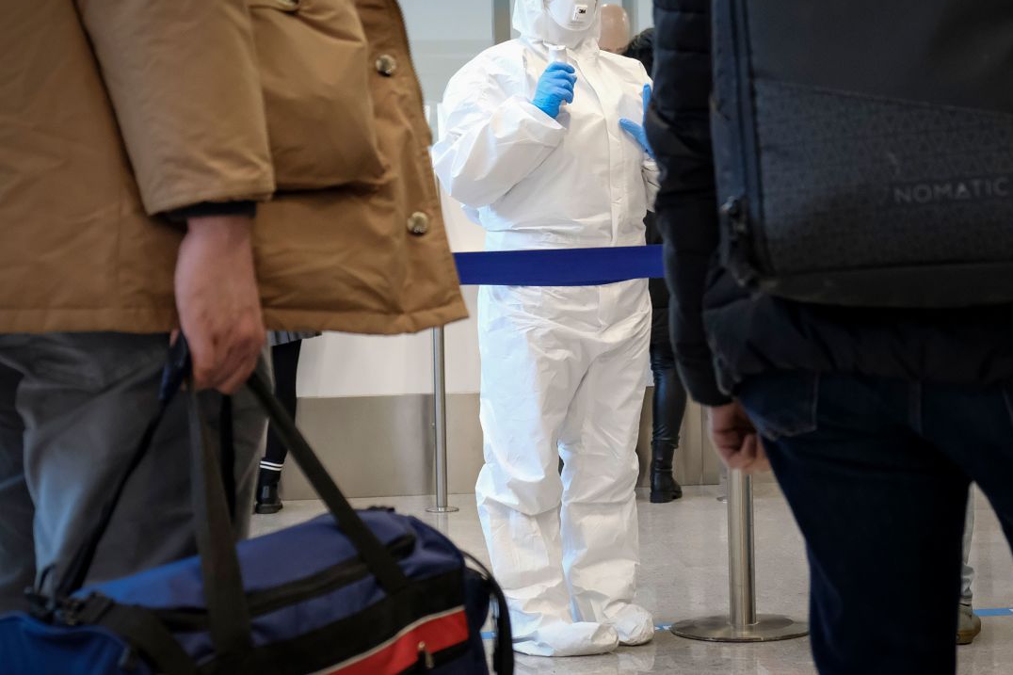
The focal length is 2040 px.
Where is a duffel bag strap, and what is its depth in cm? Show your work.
Pixel: (217, 542)
Edges: (190, 378), (233, 666)
Span in pixels = √((233 − 190)² + (666 − 378)²) = 291 px
True span ≈ 40.4 cm
Distance = focal length × true span ÷ span in pixels = 2040 × 40.4 ÷ 291 = 283.2 cm
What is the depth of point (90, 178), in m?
2.92
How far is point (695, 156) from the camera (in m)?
3.00
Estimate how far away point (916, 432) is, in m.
2.82
